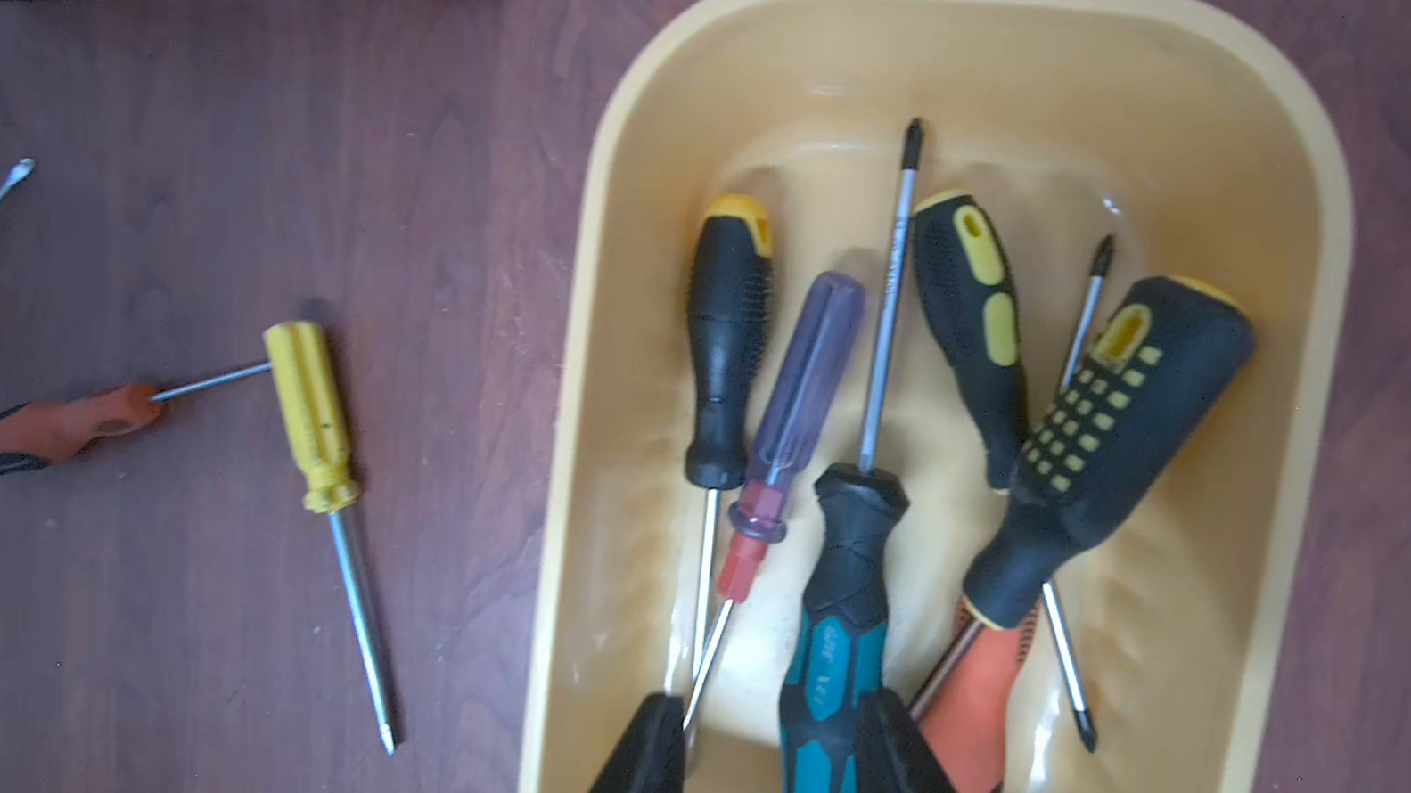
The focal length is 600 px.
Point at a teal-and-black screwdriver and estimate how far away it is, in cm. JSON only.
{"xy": [840, 605], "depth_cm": 17.6}
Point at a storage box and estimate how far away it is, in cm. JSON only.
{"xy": [587, 382], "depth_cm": 15.0}
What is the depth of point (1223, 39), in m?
0.124
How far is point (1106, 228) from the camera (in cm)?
18.4
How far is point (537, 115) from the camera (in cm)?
21.8
